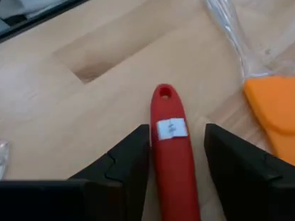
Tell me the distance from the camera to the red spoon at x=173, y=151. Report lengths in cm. 9.6
